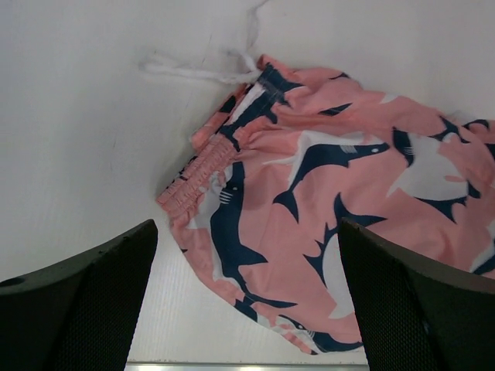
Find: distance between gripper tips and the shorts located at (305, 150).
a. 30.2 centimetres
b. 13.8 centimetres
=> b
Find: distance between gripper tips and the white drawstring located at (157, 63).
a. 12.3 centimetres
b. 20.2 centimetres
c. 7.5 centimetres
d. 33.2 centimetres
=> b
